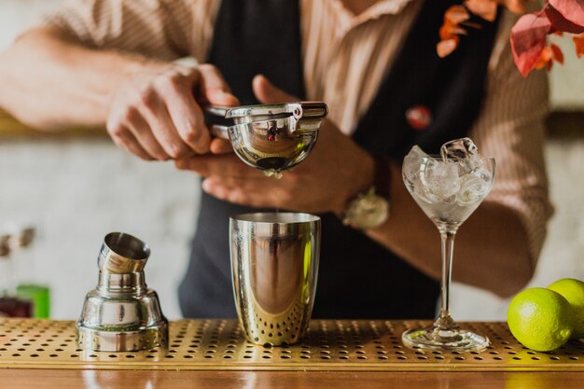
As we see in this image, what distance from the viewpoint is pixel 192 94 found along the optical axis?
115 centimetres

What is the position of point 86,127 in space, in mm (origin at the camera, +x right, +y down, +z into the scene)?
(-680, -222, 2424)

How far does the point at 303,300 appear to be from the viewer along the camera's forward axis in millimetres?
1007

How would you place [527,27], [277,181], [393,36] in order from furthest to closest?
1. [393,36]
2. [277,181]
3. [527,27]

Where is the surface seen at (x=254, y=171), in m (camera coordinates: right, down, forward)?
(-0.07, -0.04, 1.32)

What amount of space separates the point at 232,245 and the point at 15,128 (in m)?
1.67

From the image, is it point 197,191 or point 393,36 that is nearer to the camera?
point 393,36

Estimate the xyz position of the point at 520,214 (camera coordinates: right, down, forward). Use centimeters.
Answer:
(49, 4, 157)

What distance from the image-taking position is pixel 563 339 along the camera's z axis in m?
0.96

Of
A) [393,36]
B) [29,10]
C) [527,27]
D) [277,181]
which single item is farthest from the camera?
[29,10]

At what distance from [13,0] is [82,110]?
3.64ft

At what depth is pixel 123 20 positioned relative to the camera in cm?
171

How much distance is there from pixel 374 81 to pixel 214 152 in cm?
65

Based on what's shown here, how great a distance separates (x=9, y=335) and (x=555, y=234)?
6.44 feet

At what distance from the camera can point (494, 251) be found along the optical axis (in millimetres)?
1555

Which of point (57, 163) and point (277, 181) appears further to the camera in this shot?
point (57, 163)

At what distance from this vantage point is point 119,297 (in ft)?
3.20

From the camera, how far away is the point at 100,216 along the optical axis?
2523 mm

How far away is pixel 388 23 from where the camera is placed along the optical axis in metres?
1.67

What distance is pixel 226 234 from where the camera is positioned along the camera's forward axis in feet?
5.57

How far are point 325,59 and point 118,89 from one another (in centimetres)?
51

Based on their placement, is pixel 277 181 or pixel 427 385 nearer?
pixel 427 385

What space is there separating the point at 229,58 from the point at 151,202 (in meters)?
0.95
